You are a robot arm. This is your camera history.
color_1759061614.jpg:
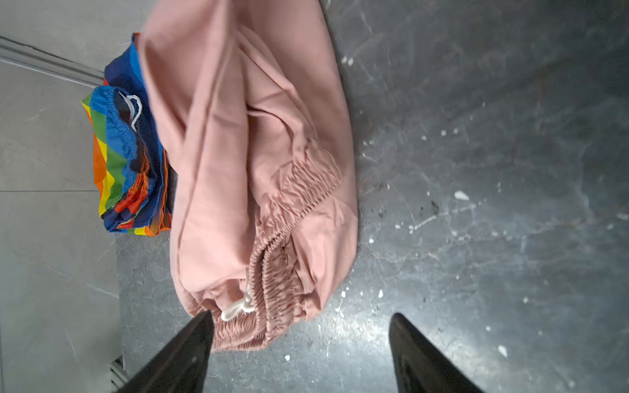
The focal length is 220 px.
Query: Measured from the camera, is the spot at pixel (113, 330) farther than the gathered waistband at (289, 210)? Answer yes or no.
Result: Yes.
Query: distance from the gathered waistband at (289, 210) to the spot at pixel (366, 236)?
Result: Around 80 millimetres.
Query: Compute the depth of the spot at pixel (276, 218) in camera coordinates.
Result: Around 175 millimetres.
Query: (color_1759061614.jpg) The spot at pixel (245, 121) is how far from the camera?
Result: Around 184 millimetres.
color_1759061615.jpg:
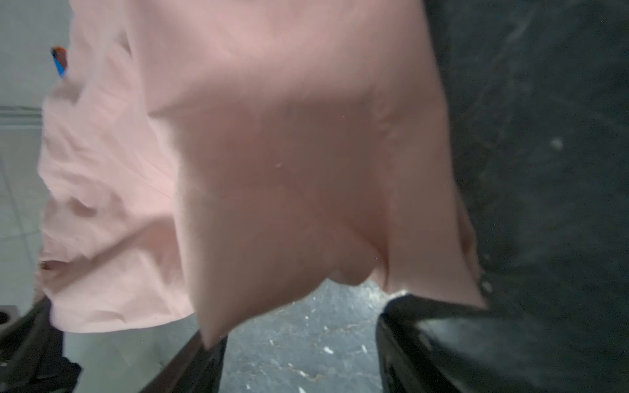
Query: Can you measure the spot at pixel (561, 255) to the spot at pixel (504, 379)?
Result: Around 43 millimetres.
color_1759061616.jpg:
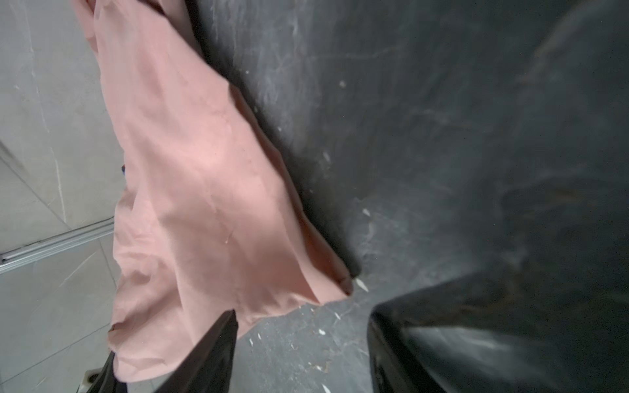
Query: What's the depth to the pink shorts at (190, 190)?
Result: Around 155 millimetres.
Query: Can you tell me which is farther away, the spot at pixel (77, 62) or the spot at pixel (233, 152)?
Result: The spot at pixel (77, 62).
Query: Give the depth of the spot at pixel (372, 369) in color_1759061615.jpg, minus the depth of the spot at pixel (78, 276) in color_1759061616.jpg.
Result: -566 millimetres.
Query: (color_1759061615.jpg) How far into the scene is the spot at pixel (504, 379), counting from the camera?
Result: Around 71 millimetres.
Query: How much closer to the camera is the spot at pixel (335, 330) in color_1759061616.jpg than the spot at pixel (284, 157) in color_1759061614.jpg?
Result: 67 millimetres.
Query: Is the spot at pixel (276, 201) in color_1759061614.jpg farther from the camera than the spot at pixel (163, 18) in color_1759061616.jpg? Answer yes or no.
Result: Yes.
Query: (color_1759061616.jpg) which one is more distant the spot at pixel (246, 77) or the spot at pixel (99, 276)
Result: The spot at pixel (99, 276).
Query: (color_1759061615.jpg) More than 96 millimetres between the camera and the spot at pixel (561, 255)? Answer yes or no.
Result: No.
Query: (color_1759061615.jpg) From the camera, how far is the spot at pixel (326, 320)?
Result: Around 121 millimetres.
